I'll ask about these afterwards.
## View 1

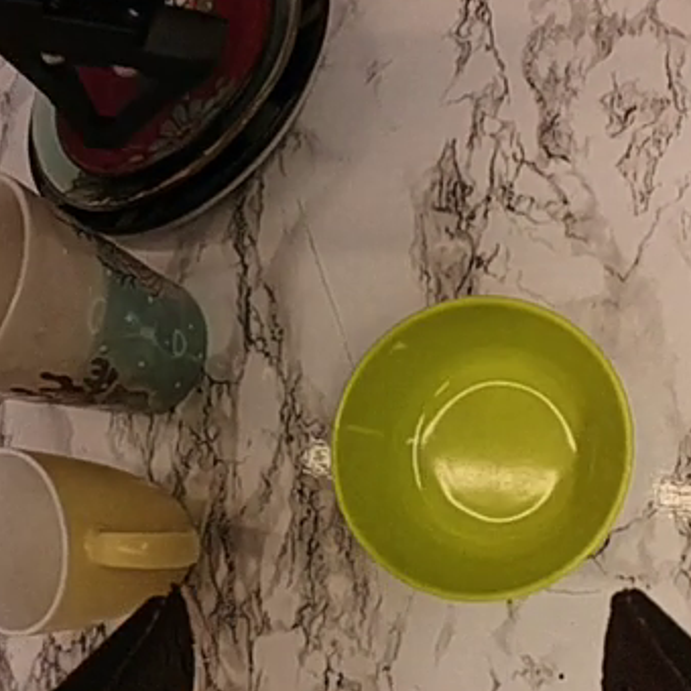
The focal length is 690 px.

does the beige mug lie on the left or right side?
Left.
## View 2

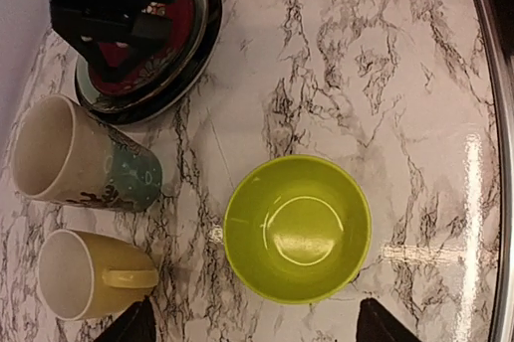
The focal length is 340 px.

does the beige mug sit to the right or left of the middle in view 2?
Left.
